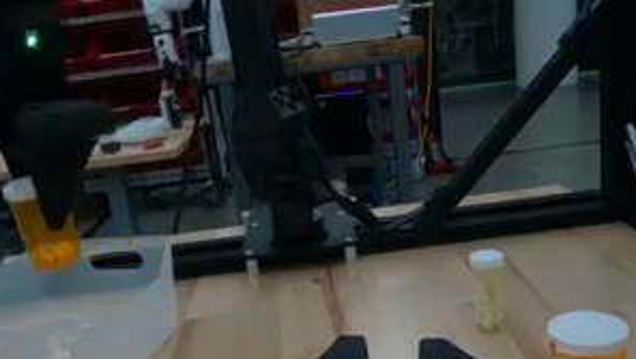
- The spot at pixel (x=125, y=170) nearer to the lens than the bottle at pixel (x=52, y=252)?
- No
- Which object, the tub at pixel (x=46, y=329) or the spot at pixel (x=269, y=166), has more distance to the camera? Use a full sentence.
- As for the tub at pixel (x=46, y=329) and the spot at pixel (x=269, y=166), the farther away is the spot at pixel (x=269, y=166).
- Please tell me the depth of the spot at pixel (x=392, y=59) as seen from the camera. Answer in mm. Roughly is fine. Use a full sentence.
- The depth of the spot at pixel (x=392, y=59) is 2453 mm.
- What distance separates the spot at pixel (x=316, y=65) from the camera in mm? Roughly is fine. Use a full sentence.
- The range from the camera to the spot at pixel (x=316, y=65) is 2412 mm.
